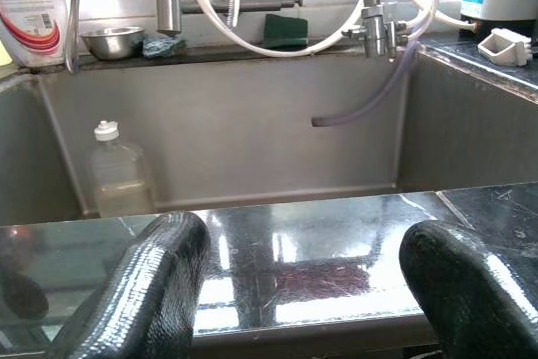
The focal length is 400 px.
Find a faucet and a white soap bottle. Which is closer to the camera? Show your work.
Faucet: at (175, 1), depth ≈ 36.2 cm
White soap bottle: at (122, 178), depth ≈ 54.1 cm
Comparison: 36.2 < 54.1
Closer to the camera: faucet
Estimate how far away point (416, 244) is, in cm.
9.6
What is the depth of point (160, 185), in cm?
63.7
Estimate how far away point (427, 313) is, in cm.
9.3
